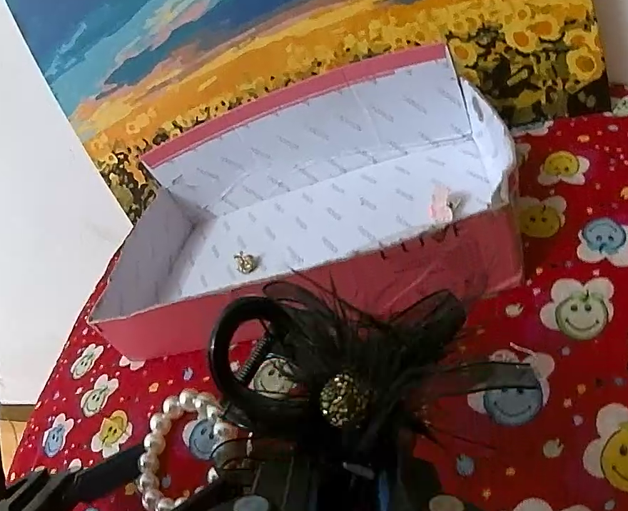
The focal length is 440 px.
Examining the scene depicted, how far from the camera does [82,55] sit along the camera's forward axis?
1.171ft

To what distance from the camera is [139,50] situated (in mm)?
347

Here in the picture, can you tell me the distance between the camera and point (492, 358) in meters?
0.183

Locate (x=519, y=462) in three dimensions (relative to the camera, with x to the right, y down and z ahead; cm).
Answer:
(8.0, 8.0, 14.4)

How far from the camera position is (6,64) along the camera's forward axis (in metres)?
0.410

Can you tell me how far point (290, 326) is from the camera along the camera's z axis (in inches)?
5.13

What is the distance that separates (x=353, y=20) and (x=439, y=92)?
0.087m

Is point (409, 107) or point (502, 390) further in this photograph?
point (409, 107)

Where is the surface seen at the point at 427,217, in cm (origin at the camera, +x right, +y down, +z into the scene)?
(7.1, -2.4, 26.7)

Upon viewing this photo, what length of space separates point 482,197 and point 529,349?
115 mm

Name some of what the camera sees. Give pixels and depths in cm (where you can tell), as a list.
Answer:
- pink box (330,271): 20.7 cm
- black feathered hair clip (334,380)
- pearl bracelet (160,446)

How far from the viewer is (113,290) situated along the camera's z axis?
0.310m

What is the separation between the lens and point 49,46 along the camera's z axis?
354 mm

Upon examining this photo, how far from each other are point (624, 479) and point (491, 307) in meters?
0.107

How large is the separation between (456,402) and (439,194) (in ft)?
0.489

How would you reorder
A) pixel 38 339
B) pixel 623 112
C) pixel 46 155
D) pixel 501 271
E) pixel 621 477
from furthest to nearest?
pixel 38 339
pixel 46 155
pixel 623 112
pixel 501 271
pixel 621 477

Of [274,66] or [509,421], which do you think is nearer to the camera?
[509,421]

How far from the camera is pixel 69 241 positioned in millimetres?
599
